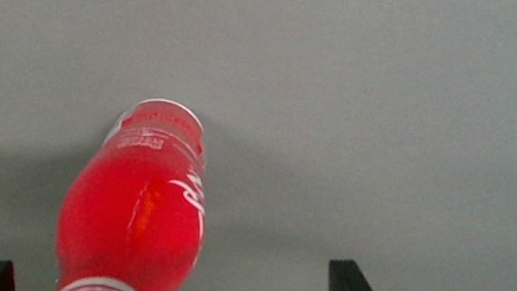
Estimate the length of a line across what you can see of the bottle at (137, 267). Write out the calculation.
Real size ~ 3.7 cm
Edges: (56, 248), (184, 279)
Size in the image = sqrt((184 - 56)**2 + (279 - 248)**2) = 132 px
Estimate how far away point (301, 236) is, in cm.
30.3
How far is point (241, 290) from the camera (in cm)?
30.8
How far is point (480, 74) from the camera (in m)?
0.290
